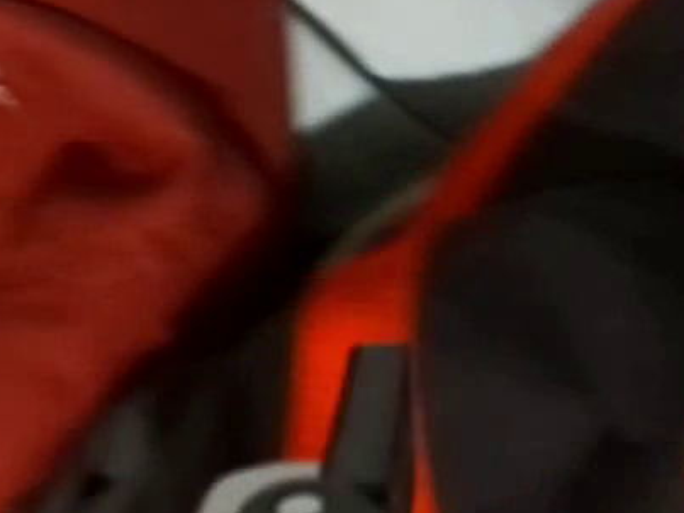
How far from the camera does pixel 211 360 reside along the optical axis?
1.026ft

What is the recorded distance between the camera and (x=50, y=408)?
30.8cm

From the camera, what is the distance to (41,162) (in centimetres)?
29.3

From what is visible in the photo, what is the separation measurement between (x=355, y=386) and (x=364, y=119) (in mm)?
190

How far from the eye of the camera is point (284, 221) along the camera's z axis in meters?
0.319

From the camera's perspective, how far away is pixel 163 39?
284mm

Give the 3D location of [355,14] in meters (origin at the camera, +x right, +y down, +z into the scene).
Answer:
(0.004, -0.060, 0.314)

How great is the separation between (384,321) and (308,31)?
9.8cm

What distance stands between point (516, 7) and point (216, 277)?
99 millimetres

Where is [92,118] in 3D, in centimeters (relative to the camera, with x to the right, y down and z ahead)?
(-5.4, -3.0, 28.5)

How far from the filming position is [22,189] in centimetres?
29.6

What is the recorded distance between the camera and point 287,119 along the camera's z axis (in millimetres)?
317

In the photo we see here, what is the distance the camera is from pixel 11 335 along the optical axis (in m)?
0.304

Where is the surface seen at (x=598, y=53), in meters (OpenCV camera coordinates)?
(0.056, -0.044, 0.266)

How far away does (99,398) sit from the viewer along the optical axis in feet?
1.019
